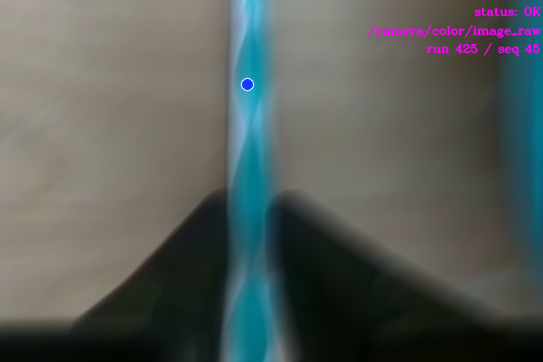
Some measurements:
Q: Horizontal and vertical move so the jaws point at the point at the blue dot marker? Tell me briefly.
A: You'd go 0.002 m to the left and 0.030 m up.
